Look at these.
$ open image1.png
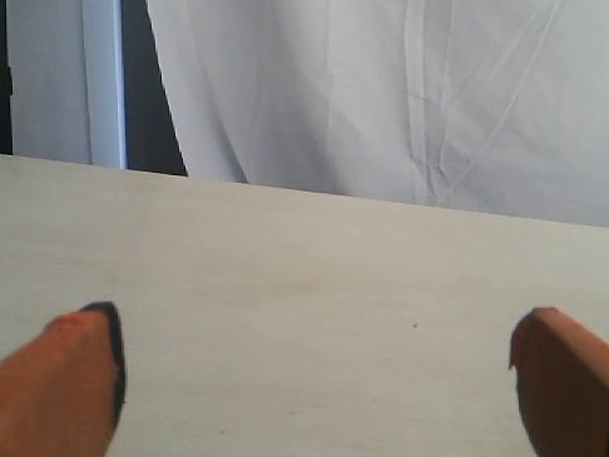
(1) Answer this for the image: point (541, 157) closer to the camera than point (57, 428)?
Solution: no
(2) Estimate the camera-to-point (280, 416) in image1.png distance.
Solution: ~393 millimetres
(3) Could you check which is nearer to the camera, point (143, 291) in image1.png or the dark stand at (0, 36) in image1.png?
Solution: point (143, 291) in image1.png
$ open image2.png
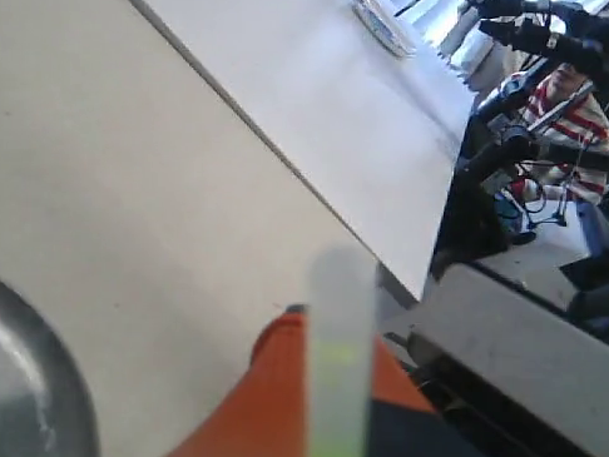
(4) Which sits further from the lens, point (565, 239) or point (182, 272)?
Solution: point (565, 239)
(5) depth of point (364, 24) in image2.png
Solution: ~1654 millimetres
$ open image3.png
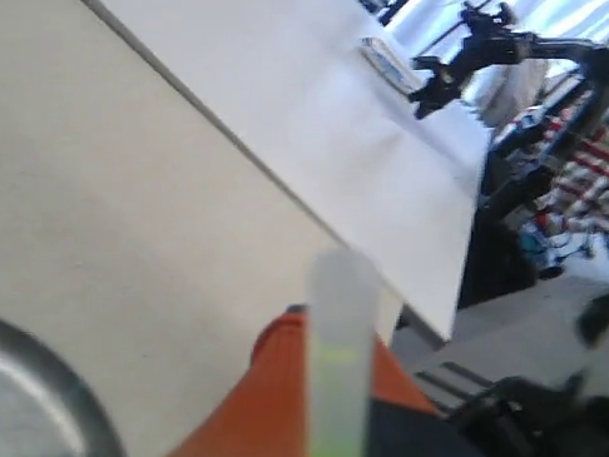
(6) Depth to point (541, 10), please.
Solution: ~3194 millimetres
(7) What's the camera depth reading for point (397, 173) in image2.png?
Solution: ~1118 millimetres
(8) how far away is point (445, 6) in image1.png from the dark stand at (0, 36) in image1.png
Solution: ~534 millimetres
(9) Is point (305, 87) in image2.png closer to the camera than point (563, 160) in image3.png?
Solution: yes
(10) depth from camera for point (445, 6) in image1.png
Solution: ~719 millimetres
